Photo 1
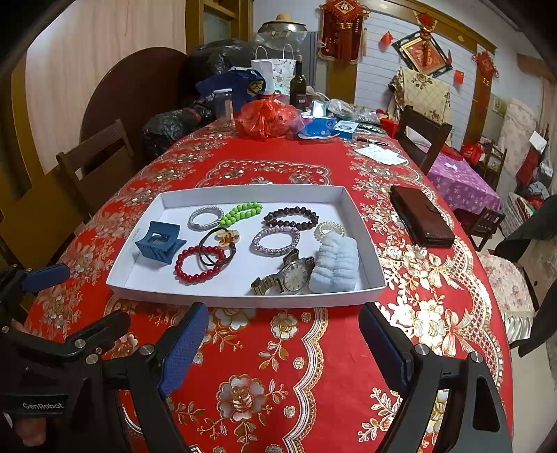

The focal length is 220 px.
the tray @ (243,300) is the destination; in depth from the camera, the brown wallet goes closer
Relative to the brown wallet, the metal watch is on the left in the image.
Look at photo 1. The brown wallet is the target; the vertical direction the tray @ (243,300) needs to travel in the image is up.
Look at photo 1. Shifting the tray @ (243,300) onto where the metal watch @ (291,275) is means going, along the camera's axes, 5cm right, 2cm up and 2cm forward.
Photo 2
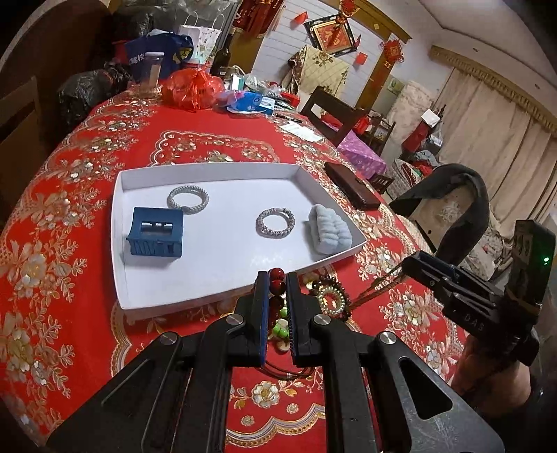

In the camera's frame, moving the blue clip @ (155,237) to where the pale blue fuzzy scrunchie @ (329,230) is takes 20cm right, 1cm up and 10cm forward.
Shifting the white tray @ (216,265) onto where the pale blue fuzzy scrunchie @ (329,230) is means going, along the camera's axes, 14cm right, 4cm up and 6cm forward.
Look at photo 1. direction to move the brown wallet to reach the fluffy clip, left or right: left
